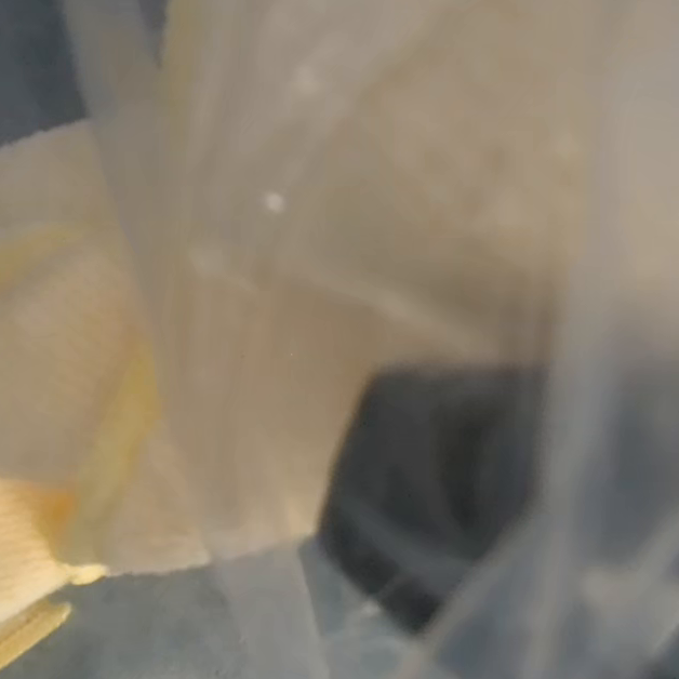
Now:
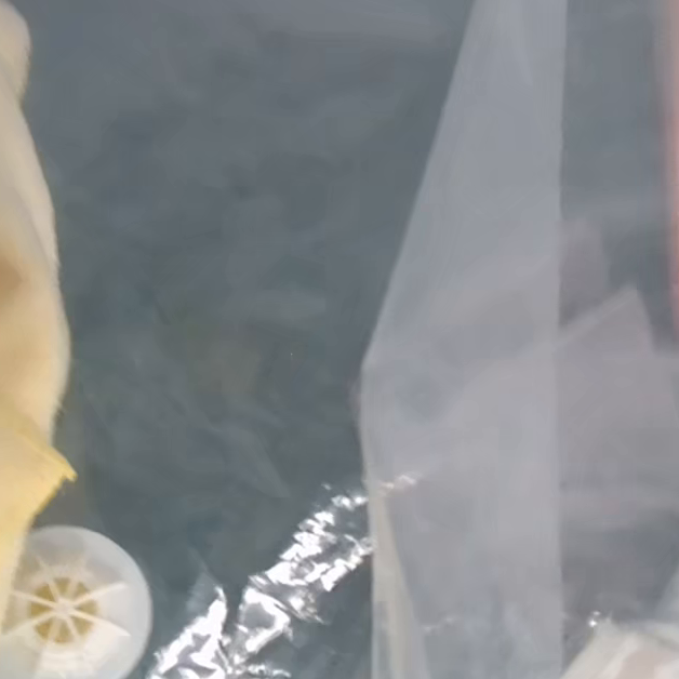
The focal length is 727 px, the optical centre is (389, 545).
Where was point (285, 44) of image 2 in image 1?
out of view
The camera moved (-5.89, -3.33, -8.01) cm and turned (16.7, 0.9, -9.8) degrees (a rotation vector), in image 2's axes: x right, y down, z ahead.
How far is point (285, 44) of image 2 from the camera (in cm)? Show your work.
In image 1: out of view, so can't triangulate
Depth ≈ 28.5 cm
